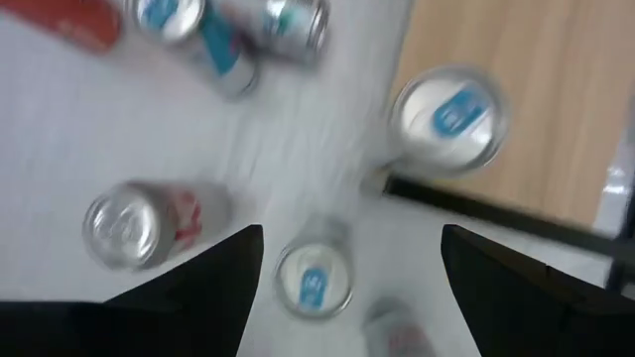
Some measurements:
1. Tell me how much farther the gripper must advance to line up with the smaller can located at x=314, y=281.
Still 71 mm.
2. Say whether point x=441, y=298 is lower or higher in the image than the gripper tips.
Point x=441, y=298 is lower in the image.
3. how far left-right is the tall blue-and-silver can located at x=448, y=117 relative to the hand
Approximately 50 mm right.
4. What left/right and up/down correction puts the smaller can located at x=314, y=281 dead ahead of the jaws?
Move the gripper 14 mm left and 72 mm down.
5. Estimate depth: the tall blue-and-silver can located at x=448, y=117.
Roughly 150 mm.
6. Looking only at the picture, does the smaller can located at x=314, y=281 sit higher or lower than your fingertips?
The smaller can located at x=314, y=281 is lower in the picture.
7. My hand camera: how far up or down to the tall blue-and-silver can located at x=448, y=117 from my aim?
Looks like 32 mm up.
